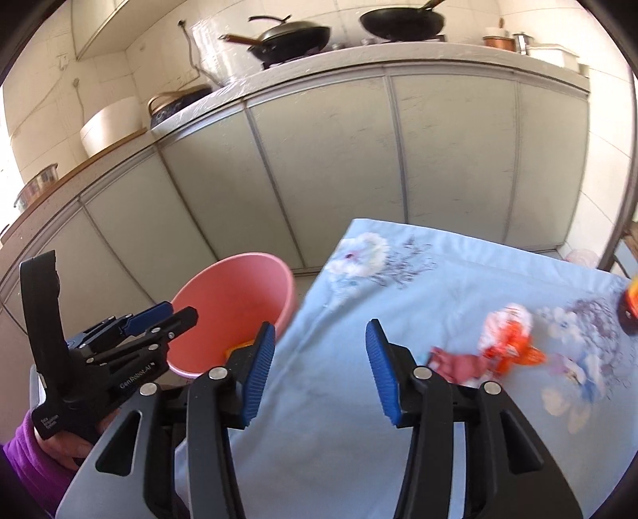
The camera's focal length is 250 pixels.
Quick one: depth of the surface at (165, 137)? Along the camera's viewing axis, the surface at (165, 137) is 646 mm out.
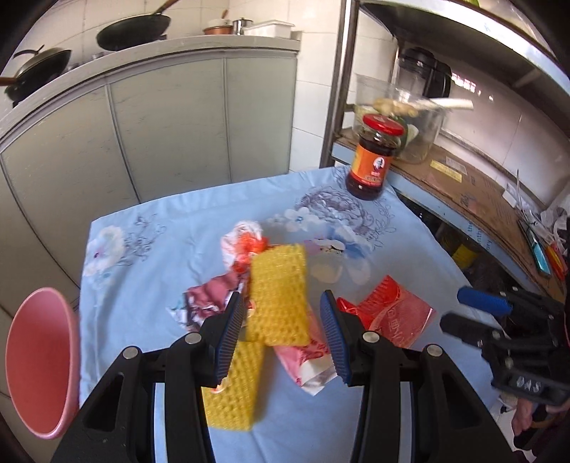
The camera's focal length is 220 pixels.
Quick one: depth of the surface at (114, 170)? Along the camera's viewing axis, the surface at (114, 170) is 504 mm out.
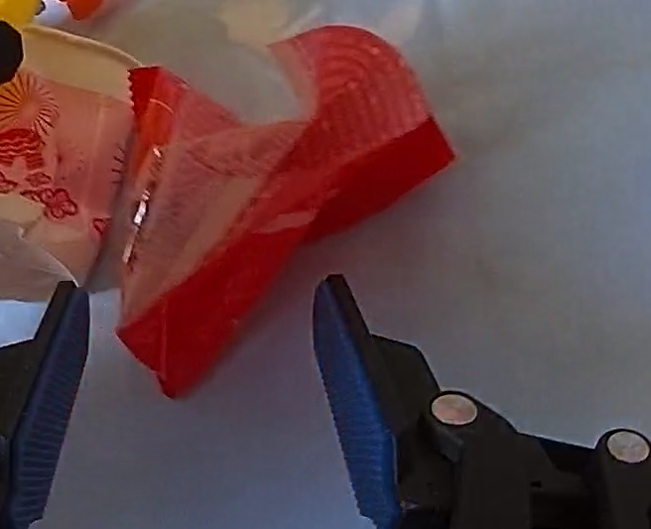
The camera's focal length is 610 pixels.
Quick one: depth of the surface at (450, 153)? Along the camera's viewing axis, the surface at (450, 153) is 153 mm out.
